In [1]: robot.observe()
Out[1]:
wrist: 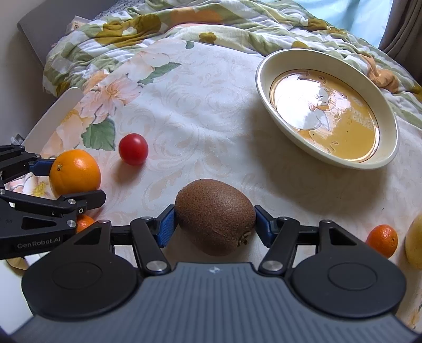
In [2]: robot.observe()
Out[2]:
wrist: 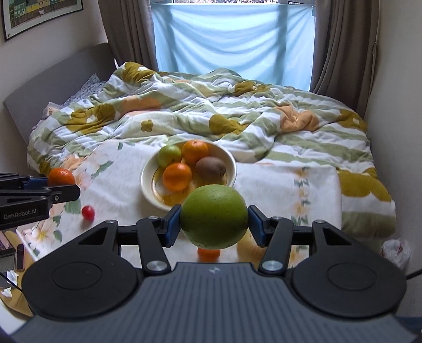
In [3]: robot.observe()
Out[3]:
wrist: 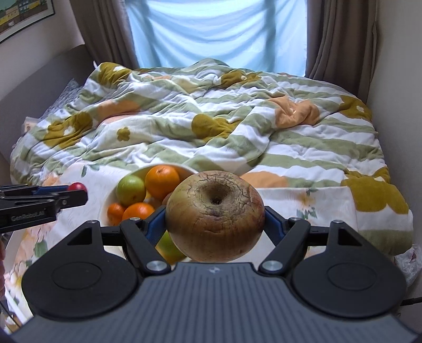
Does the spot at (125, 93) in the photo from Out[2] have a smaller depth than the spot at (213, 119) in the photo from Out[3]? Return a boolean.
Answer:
false
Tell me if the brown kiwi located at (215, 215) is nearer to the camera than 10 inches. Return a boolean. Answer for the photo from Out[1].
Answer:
true
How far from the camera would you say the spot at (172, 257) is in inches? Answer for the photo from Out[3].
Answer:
about 9.0 inches
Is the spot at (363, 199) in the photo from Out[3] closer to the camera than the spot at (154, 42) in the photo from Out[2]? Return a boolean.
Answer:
true
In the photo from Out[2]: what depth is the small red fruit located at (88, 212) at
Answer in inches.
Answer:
about 12.9 inches
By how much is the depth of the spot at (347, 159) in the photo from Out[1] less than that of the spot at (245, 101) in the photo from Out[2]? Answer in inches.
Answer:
33.8 inches
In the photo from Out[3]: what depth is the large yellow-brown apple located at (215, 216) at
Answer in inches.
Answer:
about 4.1 inches
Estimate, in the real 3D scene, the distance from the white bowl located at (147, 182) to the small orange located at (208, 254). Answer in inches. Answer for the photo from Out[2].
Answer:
about 7.6 inches
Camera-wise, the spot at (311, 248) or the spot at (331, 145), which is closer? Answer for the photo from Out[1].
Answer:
the spot at (311, 248)
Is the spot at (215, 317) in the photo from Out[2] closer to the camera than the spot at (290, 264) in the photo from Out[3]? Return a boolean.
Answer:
true
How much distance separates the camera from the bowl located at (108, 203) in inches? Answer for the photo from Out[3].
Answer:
about 11.6 inches
